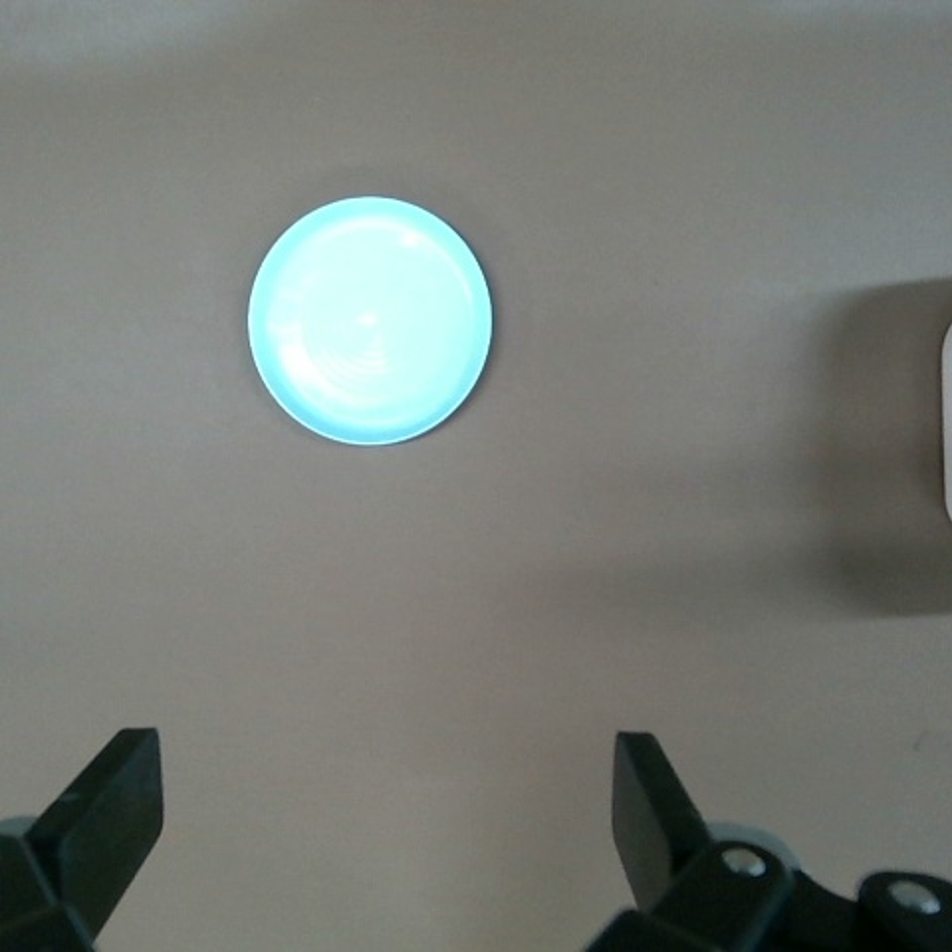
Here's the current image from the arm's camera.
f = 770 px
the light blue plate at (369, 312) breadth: 18.4 cm
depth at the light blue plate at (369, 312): 59.1 cm
